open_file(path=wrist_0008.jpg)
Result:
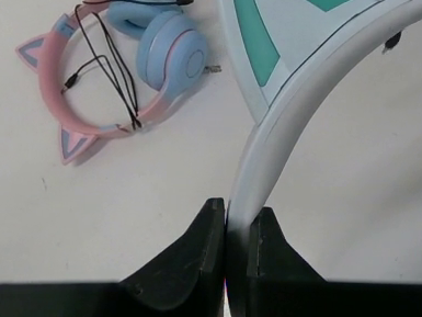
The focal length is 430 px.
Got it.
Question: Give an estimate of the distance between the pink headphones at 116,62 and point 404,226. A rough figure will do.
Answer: 384 mm

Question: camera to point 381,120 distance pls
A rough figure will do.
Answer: 458 mm

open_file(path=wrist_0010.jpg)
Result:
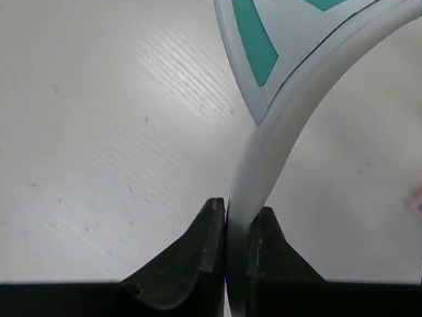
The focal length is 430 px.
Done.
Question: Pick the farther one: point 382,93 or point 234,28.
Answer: Point 382,93

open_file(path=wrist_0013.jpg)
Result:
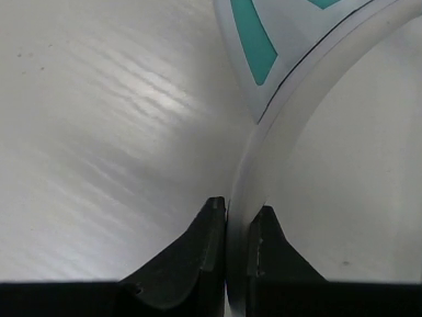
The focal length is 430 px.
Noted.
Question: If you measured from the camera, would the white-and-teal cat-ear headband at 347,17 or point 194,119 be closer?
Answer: The white-and-teal cat-ear headband at 347,17

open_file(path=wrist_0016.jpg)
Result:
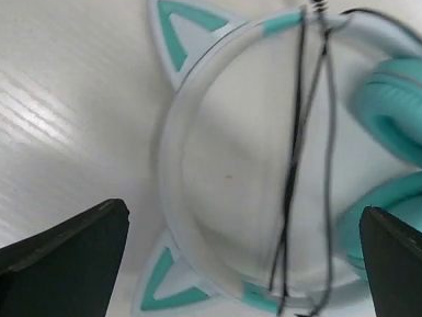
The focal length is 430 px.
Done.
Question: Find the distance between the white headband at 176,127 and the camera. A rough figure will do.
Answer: 258 mm

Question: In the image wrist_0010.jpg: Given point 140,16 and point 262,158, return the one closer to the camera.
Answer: Point 262,158

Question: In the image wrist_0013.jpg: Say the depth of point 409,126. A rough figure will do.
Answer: 155 mm

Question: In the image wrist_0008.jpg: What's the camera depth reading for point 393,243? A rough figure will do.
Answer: 420 mm

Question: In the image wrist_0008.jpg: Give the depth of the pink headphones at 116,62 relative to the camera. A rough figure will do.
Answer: 544 mm

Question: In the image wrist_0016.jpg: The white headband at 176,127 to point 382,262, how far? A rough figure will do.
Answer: 166 mm

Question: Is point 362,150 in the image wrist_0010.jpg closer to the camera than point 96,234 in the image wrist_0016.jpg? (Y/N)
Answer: N

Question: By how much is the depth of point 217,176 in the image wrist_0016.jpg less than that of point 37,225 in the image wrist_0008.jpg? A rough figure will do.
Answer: 253 mm

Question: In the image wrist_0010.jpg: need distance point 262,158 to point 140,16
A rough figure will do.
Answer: 236 mm

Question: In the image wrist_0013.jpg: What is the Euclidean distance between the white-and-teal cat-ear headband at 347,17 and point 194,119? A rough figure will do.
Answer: 65 mm

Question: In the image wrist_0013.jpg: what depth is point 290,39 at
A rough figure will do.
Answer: 118 mm

